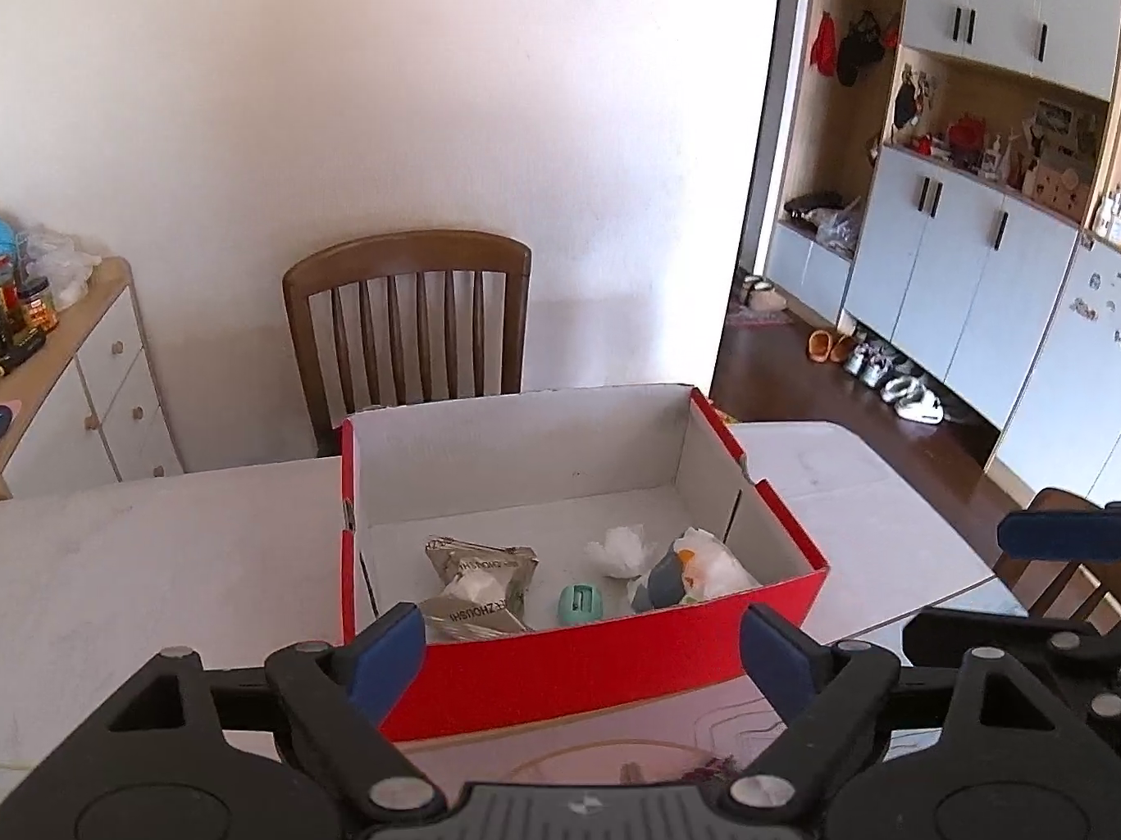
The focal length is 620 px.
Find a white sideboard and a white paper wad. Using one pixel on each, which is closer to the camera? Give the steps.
White sideboard: at (79, 378), depth ≈ 68.2 cm
White paper wad: at (622, 551), depth ≈ 46.1 cm
Depths: 46.1 < 68.2
Closer: white paper wad
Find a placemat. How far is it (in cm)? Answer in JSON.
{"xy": [590, 756], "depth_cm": 35.5}
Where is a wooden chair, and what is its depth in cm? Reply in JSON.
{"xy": [405, 252], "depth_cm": 102.6}
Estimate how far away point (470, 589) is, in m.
0.40
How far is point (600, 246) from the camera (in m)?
1.22
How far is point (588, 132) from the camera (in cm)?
105.8
